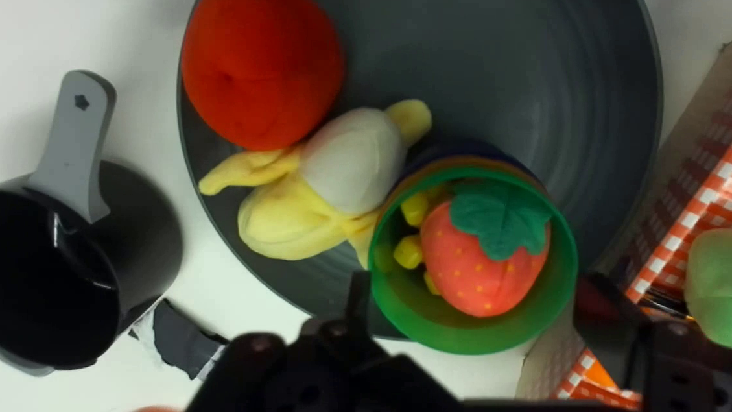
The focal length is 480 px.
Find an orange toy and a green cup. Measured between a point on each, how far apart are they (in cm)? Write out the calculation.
Orange toy: at (264, 67), depth ≈ 20.2 cm
Green cup: at (462, 334), depth ≈ 20.1 cm
Difference across the image ≈ 14.1 cm
Depth difference = 20.2 - 20.1 = 0.1 cm
Straight-line distance = √(difference across the image² + depth difference²) = √(14.1² + 0.1²) = 14.1 cm
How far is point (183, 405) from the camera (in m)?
0.403
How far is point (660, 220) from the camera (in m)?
0.203
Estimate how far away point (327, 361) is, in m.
0.113
